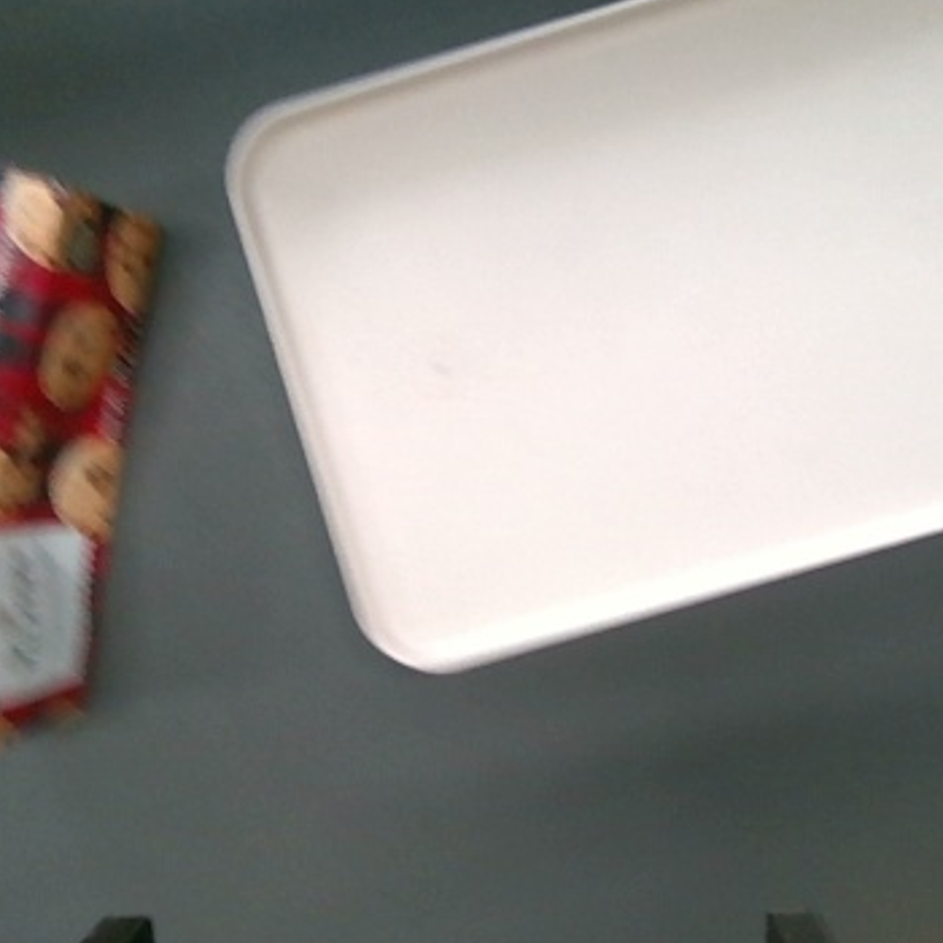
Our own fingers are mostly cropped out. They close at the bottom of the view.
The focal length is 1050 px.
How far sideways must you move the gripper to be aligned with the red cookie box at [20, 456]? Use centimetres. left: 20.1 cm
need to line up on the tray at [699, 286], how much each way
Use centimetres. right: 9.1 cm, up: 13.3 cm
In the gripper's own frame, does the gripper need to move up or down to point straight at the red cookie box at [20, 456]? up
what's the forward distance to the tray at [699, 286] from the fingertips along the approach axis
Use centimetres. 34.2 cm
